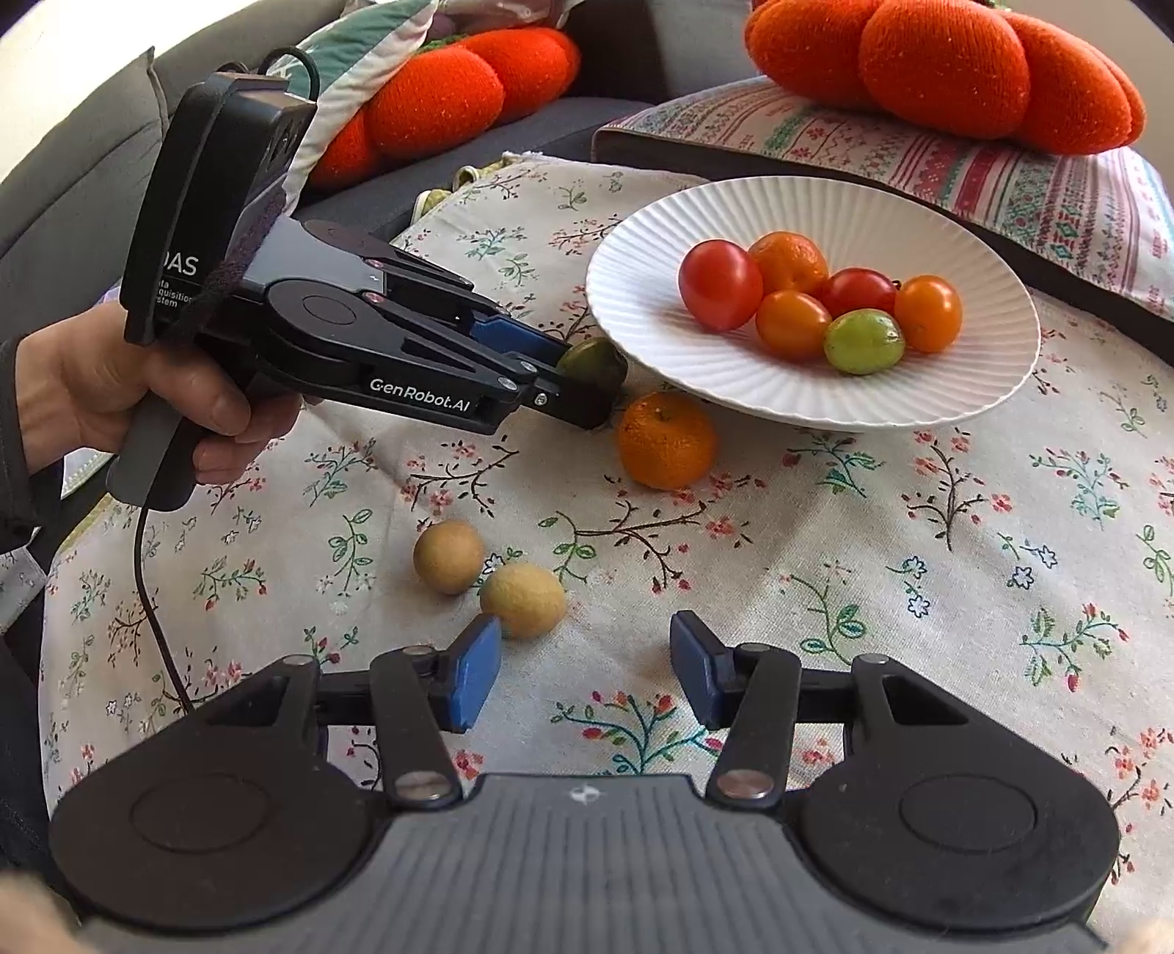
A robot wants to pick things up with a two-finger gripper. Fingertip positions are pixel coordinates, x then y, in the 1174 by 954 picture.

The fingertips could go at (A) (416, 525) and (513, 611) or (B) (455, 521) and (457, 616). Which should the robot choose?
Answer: B

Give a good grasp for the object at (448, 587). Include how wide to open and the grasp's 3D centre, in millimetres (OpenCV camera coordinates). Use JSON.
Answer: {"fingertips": [[405, 602], [508, 527]], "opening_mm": 49, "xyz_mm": [-47, 25, 200]}

